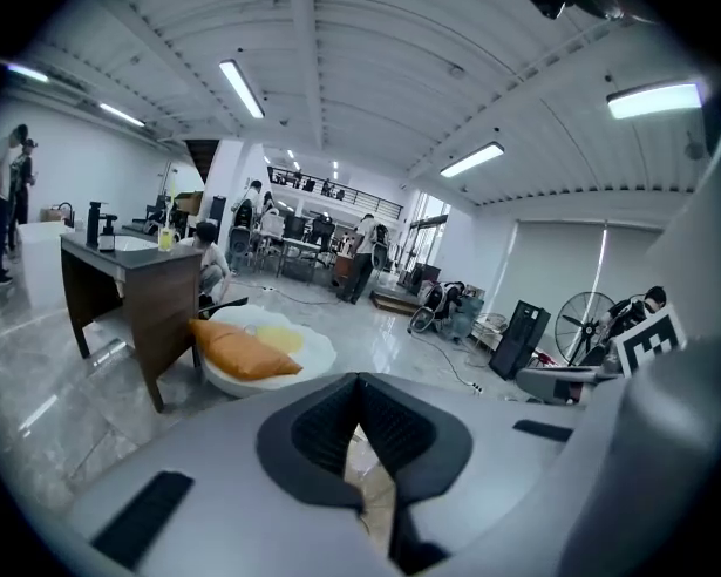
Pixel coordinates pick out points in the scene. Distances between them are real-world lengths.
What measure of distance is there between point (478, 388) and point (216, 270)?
2.90m

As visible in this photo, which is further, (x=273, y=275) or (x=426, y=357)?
(x=273, y=275)

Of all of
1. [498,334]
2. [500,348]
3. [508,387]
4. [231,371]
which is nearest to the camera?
[231,371]

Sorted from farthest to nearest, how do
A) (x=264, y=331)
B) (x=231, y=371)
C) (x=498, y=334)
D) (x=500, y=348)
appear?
(x=498, y=334) → (x=500, y=348) → (x=264, y=331) → (x=231, y=371)

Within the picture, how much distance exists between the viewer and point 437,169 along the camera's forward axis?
2.83 m

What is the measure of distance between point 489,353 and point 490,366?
0.64m

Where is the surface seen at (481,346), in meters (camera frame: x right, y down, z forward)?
(2.218, 1.065, 2.826)

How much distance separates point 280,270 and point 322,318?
6.029 feet

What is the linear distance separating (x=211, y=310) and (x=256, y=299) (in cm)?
98.0

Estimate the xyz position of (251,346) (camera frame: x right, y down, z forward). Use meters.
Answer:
(-0.495, 0.267, 0.707)

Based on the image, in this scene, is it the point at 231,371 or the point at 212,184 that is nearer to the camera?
the point at 231,371

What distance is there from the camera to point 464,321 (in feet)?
9.77

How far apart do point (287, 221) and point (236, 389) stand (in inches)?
145.28

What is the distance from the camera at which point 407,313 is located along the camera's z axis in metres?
3.46

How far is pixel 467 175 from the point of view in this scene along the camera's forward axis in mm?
2607

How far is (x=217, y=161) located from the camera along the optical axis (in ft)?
9.06

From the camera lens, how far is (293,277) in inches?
138.19

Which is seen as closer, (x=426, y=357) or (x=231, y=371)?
(x=231, y=371)

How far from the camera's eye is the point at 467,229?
3843 mm

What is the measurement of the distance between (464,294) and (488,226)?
5.404 ft

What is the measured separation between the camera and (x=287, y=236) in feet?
11.96

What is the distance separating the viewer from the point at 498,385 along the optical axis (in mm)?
1676

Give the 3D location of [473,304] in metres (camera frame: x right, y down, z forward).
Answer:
(2.093, 0.296, 2.990)
